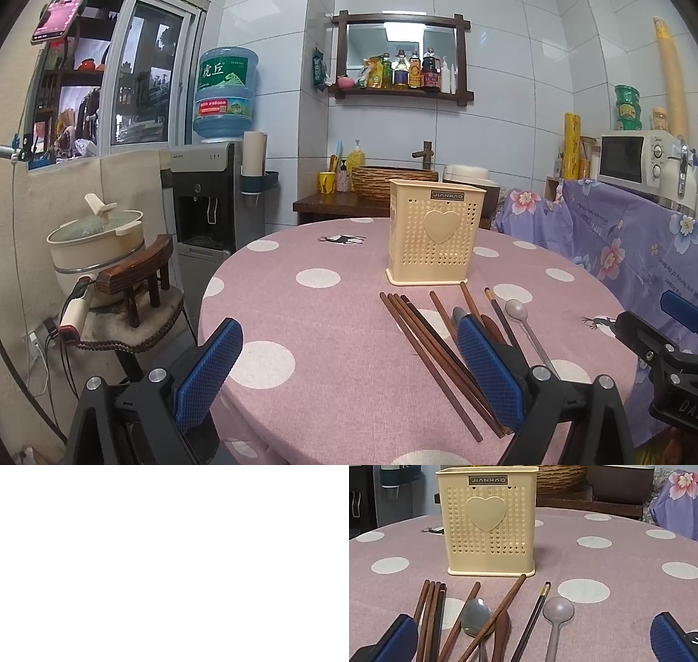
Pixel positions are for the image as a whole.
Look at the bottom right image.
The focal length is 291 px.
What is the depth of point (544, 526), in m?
0.675
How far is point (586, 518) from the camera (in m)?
0.749
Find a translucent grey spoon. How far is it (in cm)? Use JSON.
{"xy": [556, 634], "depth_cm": 29.4}
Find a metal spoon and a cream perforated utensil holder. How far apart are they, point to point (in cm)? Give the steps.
Metal spoon: pixel (478, 620), depth ≈ 29.8 cm
Cream perforated utensil holder: pixel (487, 522), depth ≈ 40.2 cm
Gap across the image ≈ 10.9 cm
Depth gap = 40.2 - 29.8 = 10.4 cm
Distance = √(gap across the image² + depth gap²) = √(10.9² + 10.4²) = 15.1 cm
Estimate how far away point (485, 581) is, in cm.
41.5
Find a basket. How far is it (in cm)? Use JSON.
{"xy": [547, 469], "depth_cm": 102.1}
